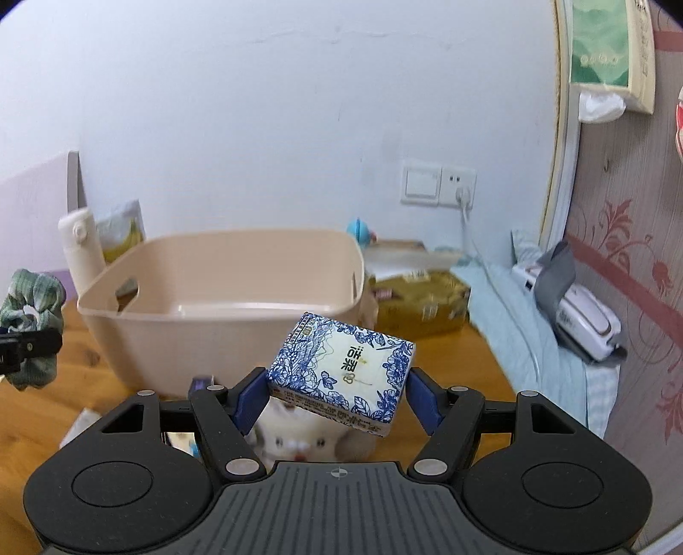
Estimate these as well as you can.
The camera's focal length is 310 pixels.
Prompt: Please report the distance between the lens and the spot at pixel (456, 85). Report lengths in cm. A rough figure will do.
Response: Around 52 cm.

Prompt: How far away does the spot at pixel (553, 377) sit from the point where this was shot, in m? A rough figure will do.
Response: Approximately 0.39 m.

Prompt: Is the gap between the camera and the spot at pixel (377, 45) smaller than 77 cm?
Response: Yes.

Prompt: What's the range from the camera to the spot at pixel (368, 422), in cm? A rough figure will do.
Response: The spot at pixel (368, 422) sits about 12 cm away.

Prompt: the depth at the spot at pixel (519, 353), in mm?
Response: It's about 388 mm away.

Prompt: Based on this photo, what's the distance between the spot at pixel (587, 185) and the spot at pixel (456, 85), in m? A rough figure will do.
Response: Straight line: 0.37 m.

